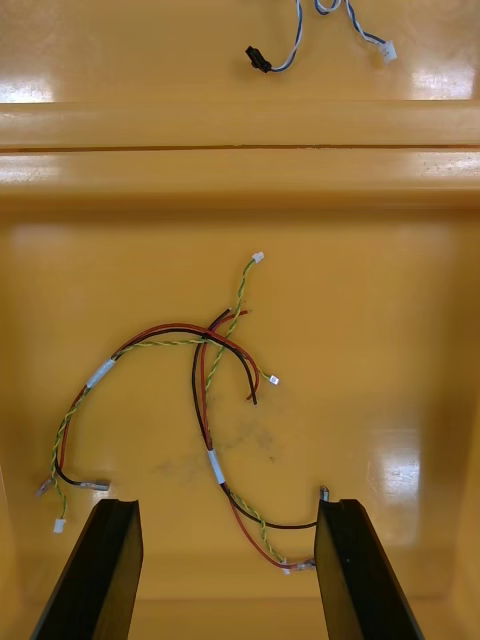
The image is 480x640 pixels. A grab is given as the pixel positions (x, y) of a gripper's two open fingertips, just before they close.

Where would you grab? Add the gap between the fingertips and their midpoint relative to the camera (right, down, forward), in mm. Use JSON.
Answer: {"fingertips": [[236, 88], [278, 43]], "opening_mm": 28, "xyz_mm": [13, -123, 190]}

